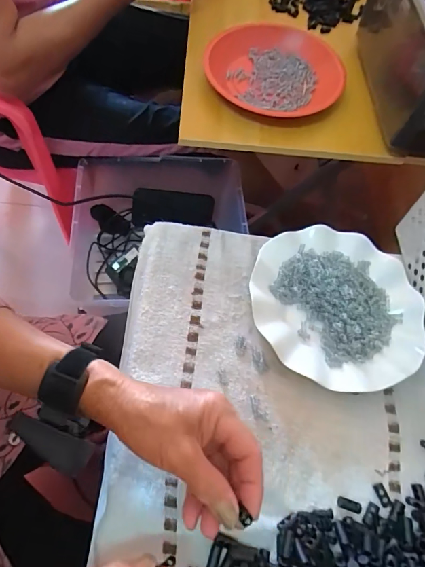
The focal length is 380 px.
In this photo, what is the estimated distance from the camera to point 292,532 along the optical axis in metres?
0.338

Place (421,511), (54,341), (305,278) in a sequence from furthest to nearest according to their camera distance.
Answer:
(305,278), (421,511), (54,341)

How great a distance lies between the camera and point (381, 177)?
729 millimetres

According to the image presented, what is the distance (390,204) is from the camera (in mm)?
763

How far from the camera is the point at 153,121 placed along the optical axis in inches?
27.23

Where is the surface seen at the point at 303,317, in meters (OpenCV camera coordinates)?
(0.095, 0.034, 0.433)

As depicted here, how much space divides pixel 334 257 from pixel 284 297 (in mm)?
82

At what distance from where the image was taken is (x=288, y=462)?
0.373m

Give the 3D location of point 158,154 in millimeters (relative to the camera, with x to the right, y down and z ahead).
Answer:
(-105, -246, 696)

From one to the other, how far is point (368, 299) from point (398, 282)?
4.5 cm

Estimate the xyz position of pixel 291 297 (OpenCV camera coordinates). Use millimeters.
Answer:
(84, 13, 437)

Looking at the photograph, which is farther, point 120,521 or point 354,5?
point 354,5

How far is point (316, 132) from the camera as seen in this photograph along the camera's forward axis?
0.527 m

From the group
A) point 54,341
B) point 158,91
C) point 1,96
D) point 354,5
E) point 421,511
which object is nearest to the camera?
point 54,341

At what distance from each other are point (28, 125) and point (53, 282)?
623mm

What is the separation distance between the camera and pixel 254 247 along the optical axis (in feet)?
1.517

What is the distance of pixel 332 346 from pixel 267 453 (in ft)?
0.418

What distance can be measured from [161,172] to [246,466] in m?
0.602

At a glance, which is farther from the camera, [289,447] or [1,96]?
[1,96]

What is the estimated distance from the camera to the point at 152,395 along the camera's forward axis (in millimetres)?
299

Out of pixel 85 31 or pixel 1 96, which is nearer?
pixel 1 96

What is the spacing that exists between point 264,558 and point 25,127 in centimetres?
61.4

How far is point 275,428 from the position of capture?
382 mm
